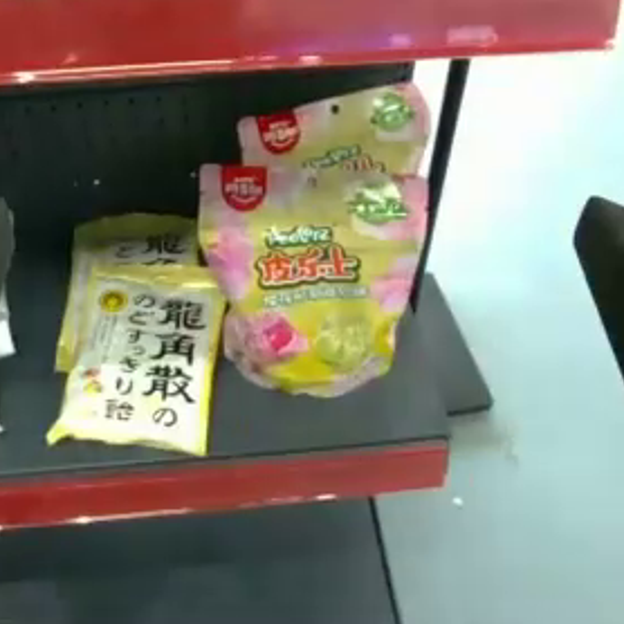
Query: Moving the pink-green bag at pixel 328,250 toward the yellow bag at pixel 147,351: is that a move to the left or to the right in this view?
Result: left
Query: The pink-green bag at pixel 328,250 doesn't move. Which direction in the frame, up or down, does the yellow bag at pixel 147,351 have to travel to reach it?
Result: up
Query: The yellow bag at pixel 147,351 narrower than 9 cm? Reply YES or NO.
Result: NO
